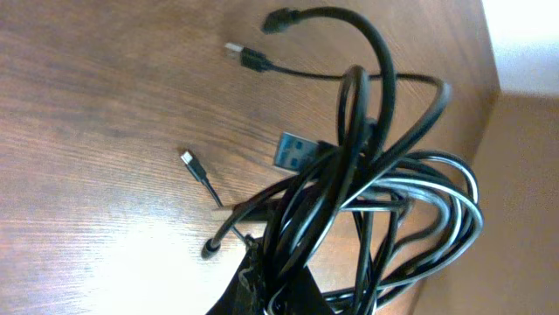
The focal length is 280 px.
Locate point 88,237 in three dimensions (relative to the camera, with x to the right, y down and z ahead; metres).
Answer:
(-0.120, 0.050, 0.176)

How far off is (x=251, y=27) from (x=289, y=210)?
0.171 meters

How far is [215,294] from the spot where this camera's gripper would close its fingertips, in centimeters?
20.3

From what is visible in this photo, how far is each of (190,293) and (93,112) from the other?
16.9 cm

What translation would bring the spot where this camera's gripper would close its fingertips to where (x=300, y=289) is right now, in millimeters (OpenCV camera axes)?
(5, -4, -30)

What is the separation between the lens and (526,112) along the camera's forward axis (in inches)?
31.38

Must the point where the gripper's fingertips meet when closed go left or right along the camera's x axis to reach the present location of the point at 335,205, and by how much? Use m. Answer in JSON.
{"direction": "right", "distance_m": 0.017}

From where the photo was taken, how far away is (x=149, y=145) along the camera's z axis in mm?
187

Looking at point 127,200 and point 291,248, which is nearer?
point 291,248

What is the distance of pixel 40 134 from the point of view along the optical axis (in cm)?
14.7

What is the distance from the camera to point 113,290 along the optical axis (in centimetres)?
19.7

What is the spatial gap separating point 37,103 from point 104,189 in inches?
2.32

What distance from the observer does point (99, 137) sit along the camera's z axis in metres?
0.165

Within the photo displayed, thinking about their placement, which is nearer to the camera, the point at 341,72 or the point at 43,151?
the point at 43,151

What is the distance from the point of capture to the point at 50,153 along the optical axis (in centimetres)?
15.2

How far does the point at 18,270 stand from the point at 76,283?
0.032 metres

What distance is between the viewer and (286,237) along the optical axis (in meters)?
0.084

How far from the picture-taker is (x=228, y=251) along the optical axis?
0.261m

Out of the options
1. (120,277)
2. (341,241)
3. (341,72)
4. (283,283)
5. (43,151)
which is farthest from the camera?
(341,241)

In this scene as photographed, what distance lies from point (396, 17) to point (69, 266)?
402 mm

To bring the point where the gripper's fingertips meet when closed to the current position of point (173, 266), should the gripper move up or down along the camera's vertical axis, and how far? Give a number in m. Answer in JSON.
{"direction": "down", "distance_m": 0.052}

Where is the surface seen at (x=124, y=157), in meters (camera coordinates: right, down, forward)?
(-0.098, -0.001, 0.178)

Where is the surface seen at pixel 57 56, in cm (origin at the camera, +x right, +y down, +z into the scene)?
(-11.4, -5.2, 14.3)

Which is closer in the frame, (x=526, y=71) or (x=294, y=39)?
(x=294, y=39)

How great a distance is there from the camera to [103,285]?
0.627 feet

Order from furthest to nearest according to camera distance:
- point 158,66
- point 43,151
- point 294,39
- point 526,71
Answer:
point 526,71 → point 294,39 → point 158,66 → point 43,151

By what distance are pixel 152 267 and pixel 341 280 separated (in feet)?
1.039
